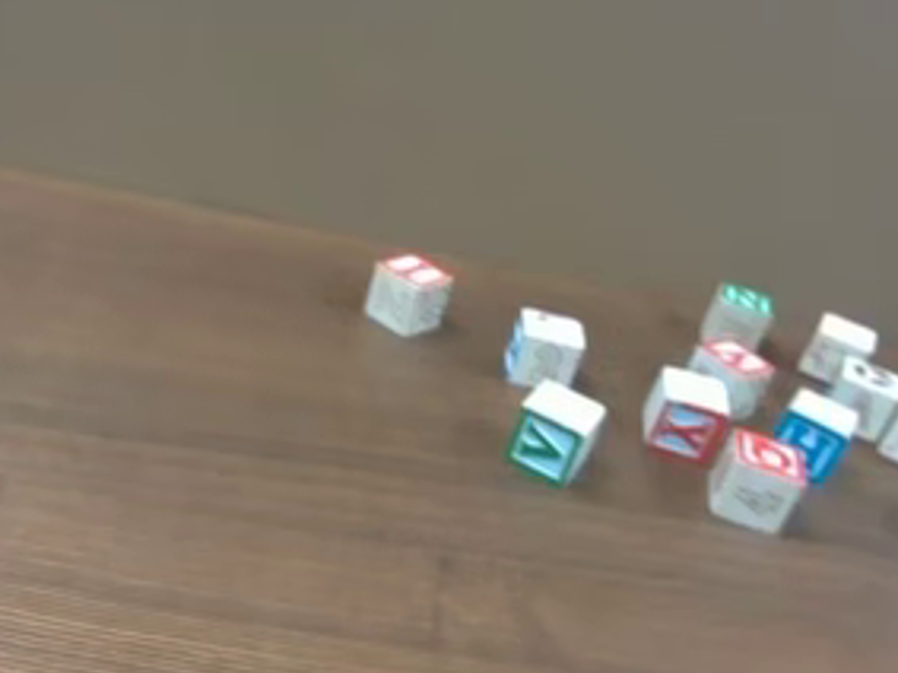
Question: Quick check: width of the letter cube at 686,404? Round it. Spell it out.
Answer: Four centimetres

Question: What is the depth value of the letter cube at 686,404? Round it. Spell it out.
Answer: Forty-eight centimetres

